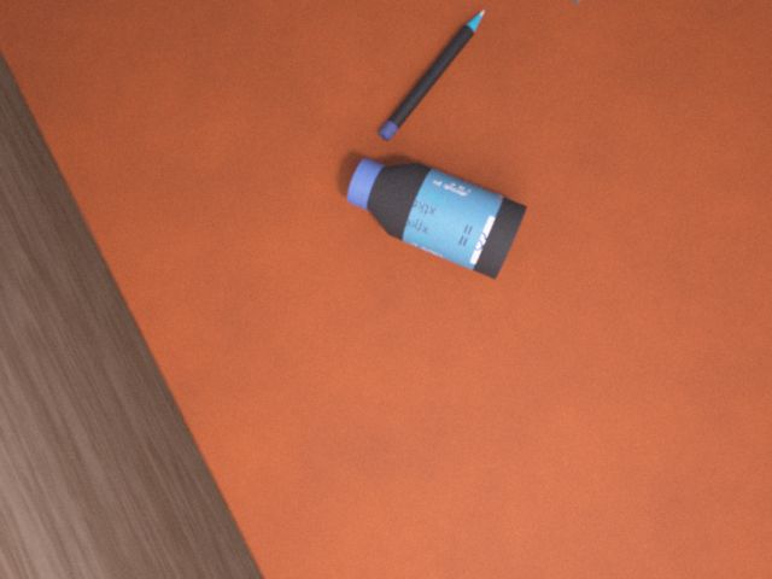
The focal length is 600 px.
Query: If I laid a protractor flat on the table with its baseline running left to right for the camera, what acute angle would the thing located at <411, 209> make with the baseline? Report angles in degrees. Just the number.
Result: 24
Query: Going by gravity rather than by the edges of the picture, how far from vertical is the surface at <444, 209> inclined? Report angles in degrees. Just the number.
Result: 84
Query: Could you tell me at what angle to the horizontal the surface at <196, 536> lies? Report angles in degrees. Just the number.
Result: 90
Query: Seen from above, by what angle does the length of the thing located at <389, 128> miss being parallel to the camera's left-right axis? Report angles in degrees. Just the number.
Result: 52
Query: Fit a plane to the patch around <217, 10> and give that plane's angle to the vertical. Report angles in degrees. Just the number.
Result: 90
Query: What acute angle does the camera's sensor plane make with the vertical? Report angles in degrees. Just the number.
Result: 81
